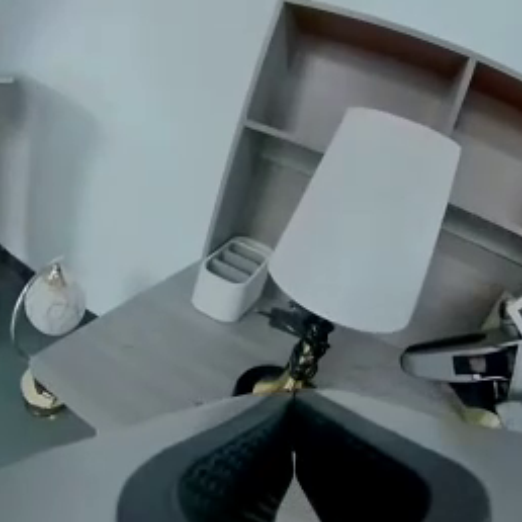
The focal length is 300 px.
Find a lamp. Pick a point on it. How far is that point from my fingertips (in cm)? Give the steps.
Where the fingertips would meet: at (303, 388), depth ≈ 11.0 cm
Lamp: at (353, 255), depth ≈ 24.4 cm
Ahead = object depth - fingertip depth = 24.4 - 11.0 = 13.4 cm
Right of the fingertips ≈ 4.9 cm
Down from the fingertips ≈ -4.7 cm
Straight-line distance = √(ahead² + right² + down²) = √(13.4² + 4.9² + (-4.7)²) = 15.0 cm
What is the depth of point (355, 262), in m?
0.244
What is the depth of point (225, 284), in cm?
51.9
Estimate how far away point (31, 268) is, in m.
0.947
